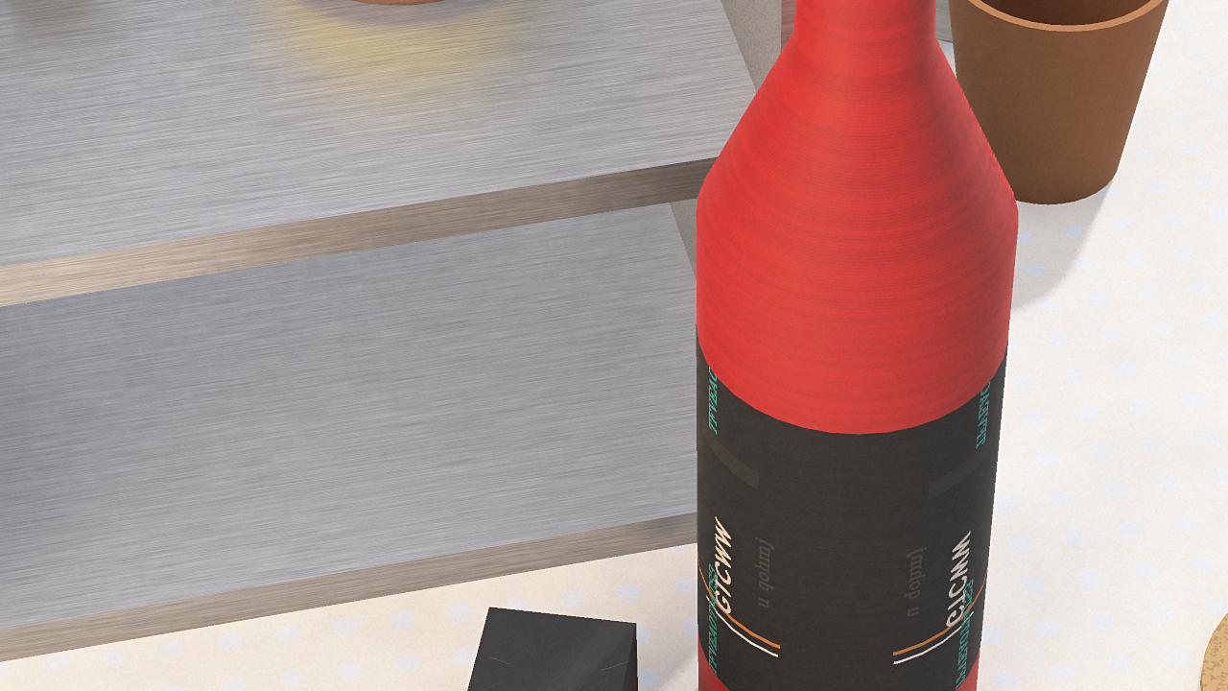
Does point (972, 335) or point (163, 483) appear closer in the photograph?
point (972, 335)

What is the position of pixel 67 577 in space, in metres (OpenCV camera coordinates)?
(-0.156, 0.066, 0.885)

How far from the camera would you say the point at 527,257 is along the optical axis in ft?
3.216

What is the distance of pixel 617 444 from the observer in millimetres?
919

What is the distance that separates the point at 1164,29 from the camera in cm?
107.9

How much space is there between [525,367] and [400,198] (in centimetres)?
15.5

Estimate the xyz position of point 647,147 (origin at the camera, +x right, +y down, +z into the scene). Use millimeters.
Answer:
(9, -52, 811)

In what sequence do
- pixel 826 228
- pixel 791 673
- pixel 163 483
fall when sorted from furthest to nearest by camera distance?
pixel 163 483, pixel 791 673, pixel 826 228

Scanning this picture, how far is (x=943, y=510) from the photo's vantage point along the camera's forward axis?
29.72 inches

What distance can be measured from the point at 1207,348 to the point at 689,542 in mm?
181

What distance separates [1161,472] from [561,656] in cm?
21.7

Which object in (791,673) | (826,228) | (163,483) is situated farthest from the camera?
(163,483)

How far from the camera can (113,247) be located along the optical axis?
2.581ft

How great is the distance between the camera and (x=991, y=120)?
993mm

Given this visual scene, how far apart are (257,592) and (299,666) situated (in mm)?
25

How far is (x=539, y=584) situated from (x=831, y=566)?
157 millimetres

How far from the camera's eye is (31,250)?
0.786 m

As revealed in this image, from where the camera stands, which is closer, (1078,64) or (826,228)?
(826,228)

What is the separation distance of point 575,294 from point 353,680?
159mm

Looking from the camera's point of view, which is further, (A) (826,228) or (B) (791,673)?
(B) (791,673)

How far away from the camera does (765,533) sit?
2.496 ft

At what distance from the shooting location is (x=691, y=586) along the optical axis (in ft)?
2.935

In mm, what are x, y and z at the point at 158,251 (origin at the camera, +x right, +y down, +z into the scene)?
(-116, -24, 789)
